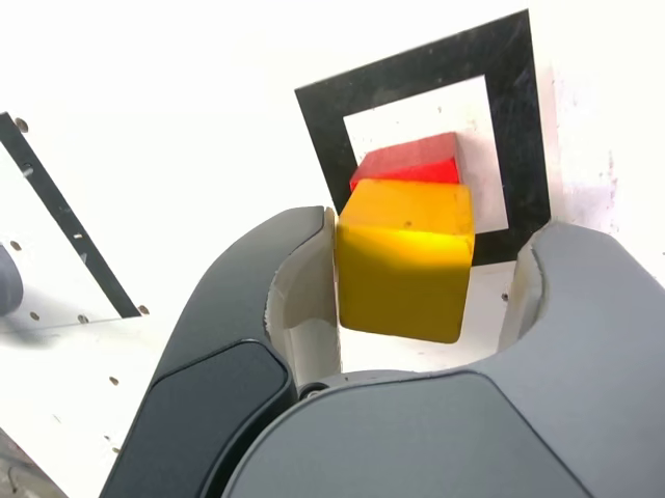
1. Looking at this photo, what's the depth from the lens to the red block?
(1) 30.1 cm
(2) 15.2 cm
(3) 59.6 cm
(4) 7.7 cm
2
